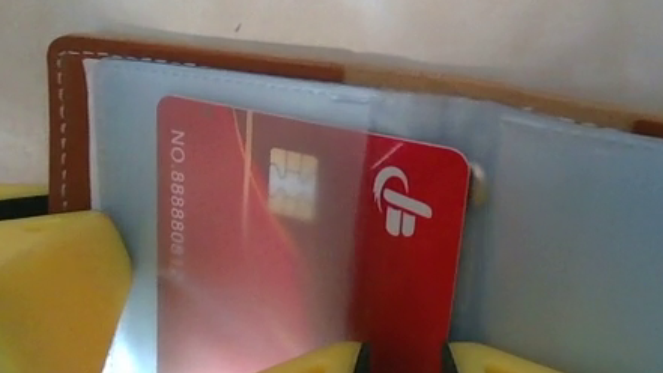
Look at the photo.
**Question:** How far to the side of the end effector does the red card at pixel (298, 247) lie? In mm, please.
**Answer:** About 18 mm left.

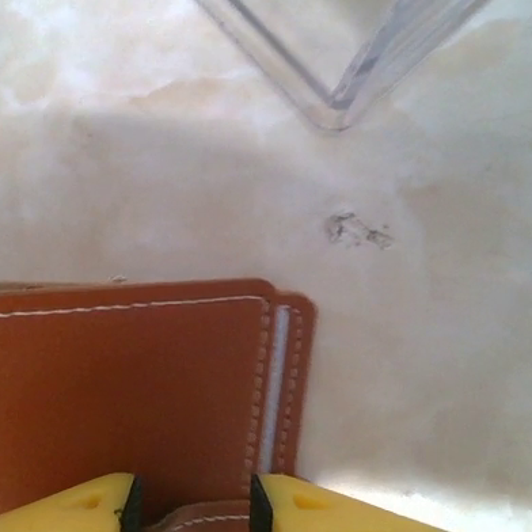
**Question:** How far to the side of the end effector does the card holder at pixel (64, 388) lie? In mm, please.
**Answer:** About 22 mm left.

